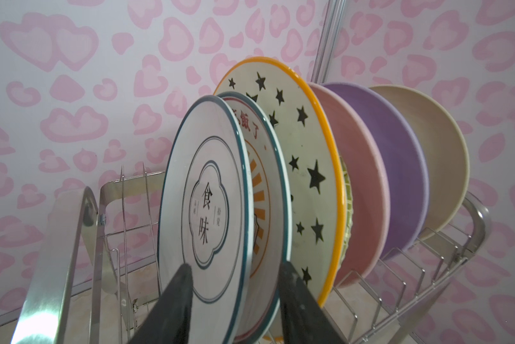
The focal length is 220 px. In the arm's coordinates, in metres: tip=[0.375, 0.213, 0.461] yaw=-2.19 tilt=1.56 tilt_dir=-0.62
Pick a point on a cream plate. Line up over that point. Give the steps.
Cream plate: pixel (445, 158)
Spot straight below the gripper: (231, 325)
Gap right in the picture ~ 0.220 m
Gap up in the picture ~ 0.137 m
Picture right, in the arm's axes = (cos(yaw), sin(yaw)) = (cos(-2.19), sin(-2.19)) = (-0.580, -0.814)
Picture up, in the arm's axes = (-sin(yaw), cos(yaw)) = (0.814, -0.580)
Move = gap right * picture right + gap up * picture up = 0.220 * (-0.580, -0.814) + 0.137 * (0.814, -0.580) = (-0.016, -0.259) m
New position = tip + move = (0.375, 0.213) + (-0.016, -0.259) = (0.359, -0.046) m
Length of the move = sqrt((-0.016)**2 + (-0.259)**2) = 0.259 m
Already lined up (within 0.02 m)? 0.259 >= 0.02, so no
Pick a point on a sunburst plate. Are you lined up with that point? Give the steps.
Sunburst plate: pixel (261, 191)
Spot straight below the gripper: (231, 325)
Gap right in the picture ~ 0.021 m
Gap up in the picture ~ 0.071 m
Picture right, in the arm's axes = (cos(yaw), sin(yaw)) = (cos(-2.19), sin(-2.19)) = (-0.580, -0.814)
Picture up, in the arm's axes = (-sin(yaw), cos(yaw)) = (0.814, -0.580)
Move = gap right * picture right + gap up * picture up = 0.021 * (-0.580, -0.814) + 0.071 * (0.814, -0.580) = (0.046, -0.058) m
New position = tip + move = (0.375, 0.213) + (0.046, -0.058) = (0.421, 0.155) m
Length of the move = sqrt(0.046**2 + (-0.058)**2) = 0.074 m
Lined up (within 0.02 m)? 0.074 >= 0.02, so no
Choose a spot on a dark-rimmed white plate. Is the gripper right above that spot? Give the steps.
Dark-rimmed white plate: pixel (204, 198)
Spot straight below the gripper: (231, 325)
Gap right in the picture ~ -0.025 m
Gap up in the picture ~ 0.084 m
Picture right, in the arm's axes = (cos(yaw), sin(yaw)) = (cos(-2.19), sin(-2.19)) = (-0.580, -0.814)
Picture up, in the arm's axes = (-sin(yaw), cos(yaw)) = (0.814, -0.580)
Move = gap right * picture right + gap up * picture up = -0.025 * (-0.580, -0.814) + 0.084 * (0.814, -0.580) = (0.083, -0.028) m
New position = tip + move = (0.375, 0.213) + (0.083, -0.028) = (0.458, 0.185) m
Length of the move = sqrt(0.083**2 + (-0.028)**2) = 0.088 m
Lined up (within 0.02 m)? 0.088 >= 0.02, so no
